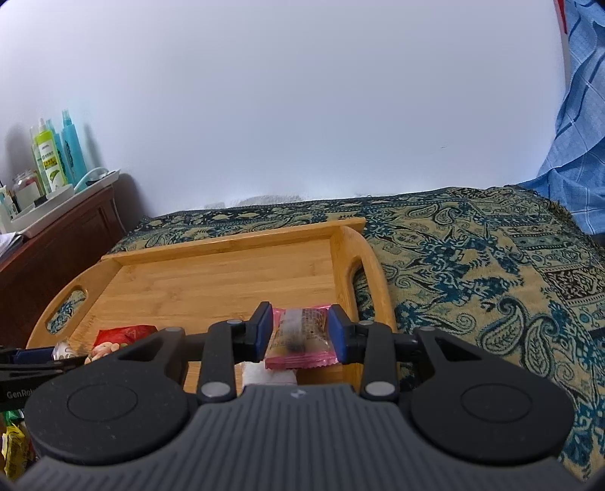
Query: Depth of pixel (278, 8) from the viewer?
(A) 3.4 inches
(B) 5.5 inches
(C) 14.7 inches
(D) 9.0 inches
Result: C
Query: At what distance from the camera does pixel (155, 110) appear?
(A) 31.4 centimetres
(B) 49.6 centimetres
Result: B
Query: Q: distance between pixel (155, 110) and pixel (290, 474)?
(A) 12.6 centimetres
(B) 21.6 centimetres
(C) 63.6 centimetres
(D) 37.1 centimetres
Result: C
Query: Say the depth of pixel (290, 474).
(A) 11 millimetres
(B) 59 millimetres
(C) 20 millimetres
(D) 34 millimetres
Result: D
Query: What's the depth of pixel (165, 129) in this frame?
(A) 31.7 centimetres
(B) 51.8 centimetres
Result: B
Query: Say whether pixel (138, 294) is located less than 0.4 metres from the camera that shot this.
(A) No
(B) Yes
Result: B
